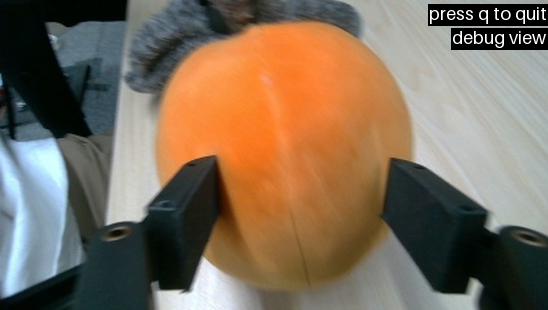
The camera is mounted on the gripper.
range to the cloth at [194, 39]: 16.4 cm.
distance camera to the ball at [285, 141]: 8.3 cm.
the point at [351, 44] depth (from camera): 10.4 cm.
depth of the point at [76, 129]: 44.8 cm.
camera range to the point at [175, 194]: 7.0 cm.
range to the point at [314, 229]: 9.2 cm.
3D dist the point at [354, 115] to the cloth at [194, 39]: 11.3 cm.
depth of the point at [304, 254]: 9.8 cm.
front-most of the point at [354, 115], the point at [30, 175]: The point at [354, 115].
